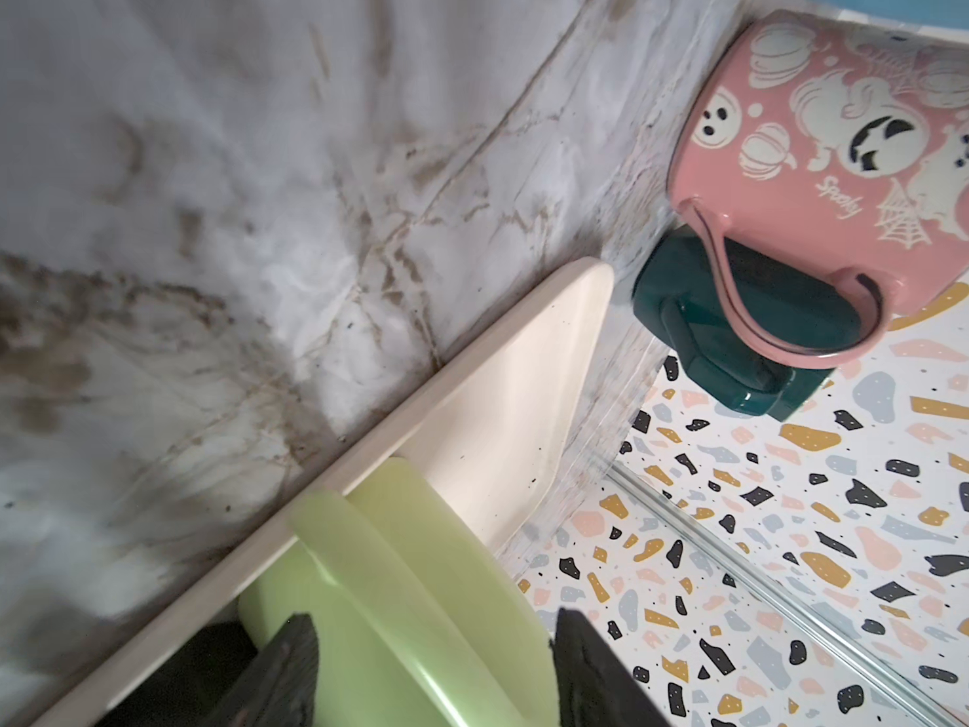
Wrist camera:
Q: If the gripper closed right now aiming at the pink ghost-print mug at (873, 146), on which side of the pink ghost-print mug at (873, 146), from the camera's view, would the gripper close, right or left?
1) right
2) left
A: 2)
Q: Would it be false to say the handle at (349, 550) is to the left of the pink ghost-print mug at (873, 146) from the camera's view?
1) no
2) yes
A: 1)
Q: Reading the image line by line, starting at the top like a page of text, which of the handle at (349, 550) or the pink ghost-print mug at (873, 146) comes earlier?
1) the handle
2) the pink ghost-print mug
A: 2)
